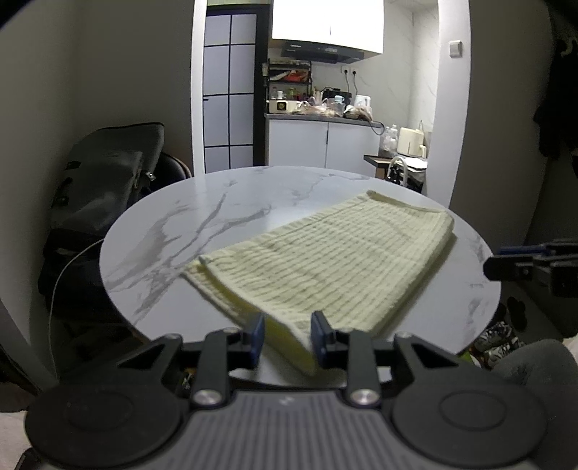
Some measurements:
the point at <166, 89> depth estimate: 73 centimetres.
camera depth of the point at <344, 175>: 58 centimetres.
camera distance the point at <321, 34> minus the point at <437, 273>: 139 centimetres.
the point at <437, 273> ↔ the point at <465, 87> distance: 117 centimetres.
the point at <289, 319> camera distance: 17 centimetres.
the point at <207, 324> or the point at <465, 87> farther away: The point at <465, 87>.
